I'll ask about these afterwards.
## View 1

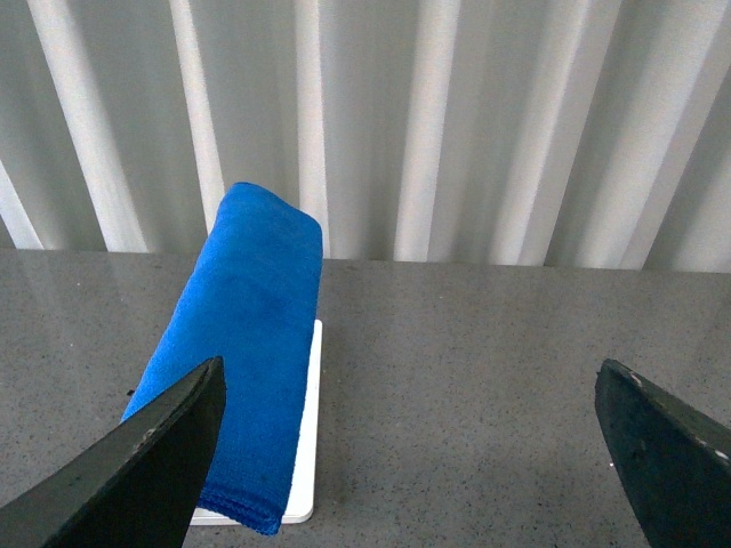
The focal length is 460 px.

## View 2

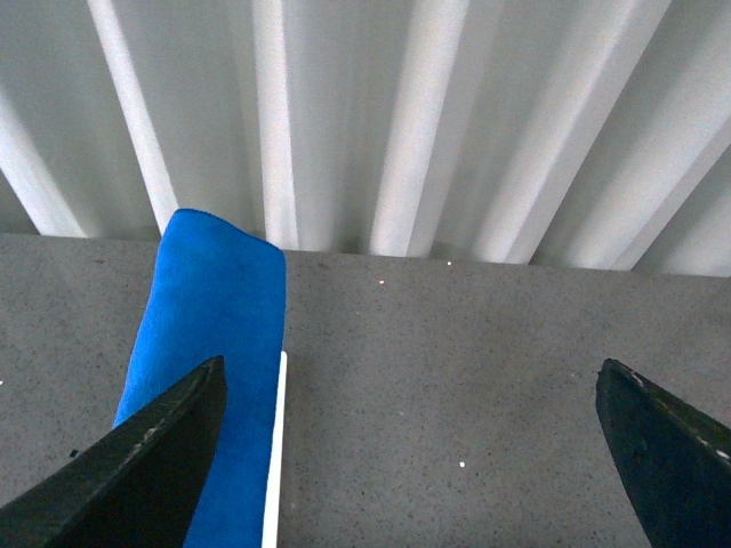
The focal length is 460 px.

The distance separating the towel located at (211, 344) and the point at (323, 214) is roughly 30 centimetres.
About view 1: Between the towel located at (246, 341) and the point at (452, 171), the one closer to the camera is the towel located at (246, 341).
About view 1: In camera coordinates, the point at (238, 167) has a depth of 62 centimetres.
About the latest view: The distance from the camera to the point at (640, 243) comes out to 64 centimetres.
